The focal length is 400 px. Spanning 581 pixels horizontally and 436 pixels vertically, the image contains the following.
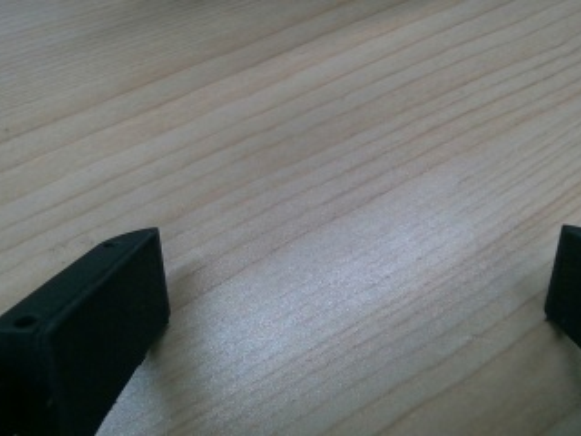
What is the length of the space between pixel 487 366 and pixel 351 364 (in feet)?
0.092

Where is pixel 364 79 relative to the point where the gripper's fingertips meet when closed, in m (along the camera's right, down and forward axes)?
(0.006, -0.049, 0.005)

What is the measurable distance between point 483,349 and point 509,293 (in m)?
0.015

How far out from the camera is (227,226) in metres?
0.097

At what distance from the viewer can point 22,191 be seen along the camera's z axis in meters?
0.106

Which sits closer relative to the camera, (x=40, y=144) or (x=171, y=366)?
(x=171, y=366)

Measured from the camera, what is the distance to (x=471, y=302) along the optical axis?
85 millimetres

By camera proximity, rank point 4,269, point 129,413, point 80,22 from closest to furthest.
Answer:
point 129,413 → point 4,269 → point 80,22

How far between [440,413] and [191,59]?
11.9 centimetres

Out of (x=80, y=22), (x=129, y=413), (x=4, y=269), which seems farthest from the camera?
(x=80, y=22)

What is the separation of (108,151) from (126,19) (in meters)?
0.058

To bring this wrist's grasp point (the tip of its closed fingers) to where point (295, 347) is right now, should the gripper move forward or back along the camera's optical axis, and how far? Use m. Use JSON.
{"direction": "back", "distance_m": 0.029}

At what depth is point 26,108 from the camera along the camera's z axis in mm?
120

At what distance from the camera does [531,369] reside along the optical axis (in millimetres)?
78

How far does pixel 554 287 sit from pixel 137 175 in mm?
100

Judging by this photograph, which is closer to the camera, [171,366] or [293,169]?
[171,366]

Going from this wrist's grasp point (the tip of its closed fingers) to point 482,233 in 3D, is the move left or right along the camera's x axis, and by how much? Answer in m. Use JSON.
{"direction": "right", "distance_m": 0.030}

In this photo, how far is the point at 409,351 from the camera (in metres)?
0.081

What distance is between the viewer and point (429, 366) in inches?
3.14

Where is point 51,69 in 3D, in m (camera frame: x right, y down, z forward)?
(-0.075, -0.046, 0.128)

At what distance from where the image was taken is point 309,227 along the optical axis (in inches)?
3.77

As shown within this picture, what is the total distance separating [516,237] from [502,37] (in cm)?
7.1

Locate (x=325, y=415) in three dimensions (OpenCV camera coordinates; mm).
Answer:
(7, 39, 77)

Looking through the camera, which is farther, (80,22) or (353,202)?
(80,22)

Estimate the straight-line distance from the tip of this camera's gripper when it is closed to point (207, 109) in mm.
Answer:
56

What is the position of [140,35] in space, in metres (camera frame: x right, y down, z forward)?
(-0.049, -0.060, 0.133)

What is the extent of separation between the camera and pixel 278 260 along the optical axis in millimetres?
92
